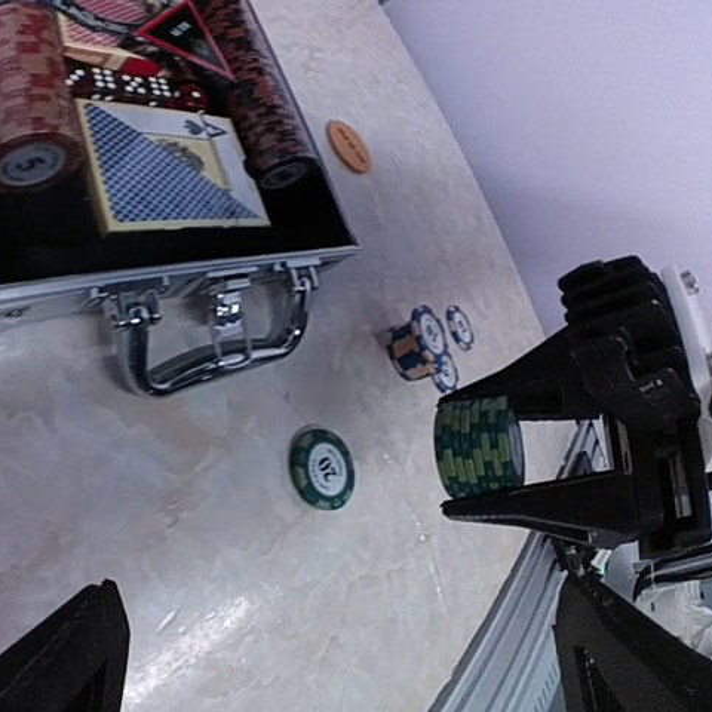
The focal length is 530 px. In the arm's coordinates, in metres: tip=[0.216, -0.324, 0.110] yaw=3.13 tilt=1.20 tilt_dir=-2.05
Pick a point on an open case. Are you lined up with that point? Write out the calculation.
Open case: pixel (153, 278)
Spot straight below the gripper: (110, 611)
Error right in the image: about -0.018 m, ignoring height (the point only appears right of the landing spot because of the viewpoint)
Error up in the image: about 0.110 m
Image right, in the arm's axes = (cos(yaw), sin(yaw)) = (cos(3.13), sin(3.13)) = (-1.000, 0.012)
Image up, in the arm's axes = (-sin(yaw), cos(yaw)) = (-0.012, -1.000)
Move = error right * image right + error up * image up = -0.018 * (-1.000, 0.012) + 0.110 * (-0.012, -1.000) = (0.017, -0.110) m
New position = tip + move = (0.216, -0.324) + (0.017, -0.110) = (0.233, -0.434) m
Length of the move = sqrt(0.017^2 + (-0.110)^2) = 0.111 m
Lined up (within 0.02 m)? 0.111 >= 0.02, so no
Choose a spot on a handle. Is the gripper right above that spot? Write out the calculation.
Handle: pixel (205, 334)
Spot straight below the gripper: (110, 611)
Error right in the image: about 0.026 m
Error up in the image: about 0.119 m
Image right, in the arm's axes = (cos(yaw), sin(yaw)) = (cos(3.13), sin(3.13)) = (-1.000, 0.012)
Image up, in the arm's axes = (-sin(yaw), cos(yaw)) = (-0.012, -1.000)
Move = error right * image right + error up * image up = 0.026 * (-1.000, 0.012) + 0.119 * (-0.012, -1.000) = (-0.027, -0.119) m
New position = tip + move = (0.216, -0.324) + (-0.027, -0.119) = (0.189, -0.443) m
Length of the move = sqrt((-0.027)^2 + (-0.119)^2) = 0.122 m
Lined up (within 0.02 m)? 0.122 >= 0.02, so no
